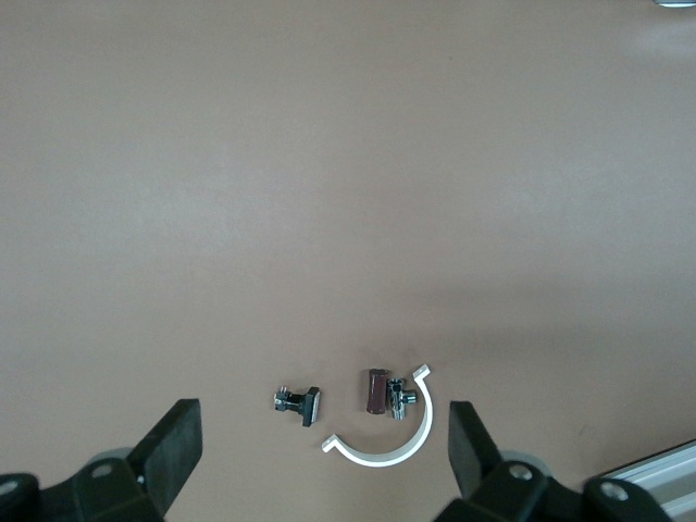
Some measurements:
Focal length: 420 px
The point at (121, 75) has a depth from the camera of 60.8 centimetres.
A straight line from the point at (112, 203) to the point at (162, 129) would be 13.2 centimetres long.
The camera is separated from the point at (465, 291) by 63.8 centimetres.
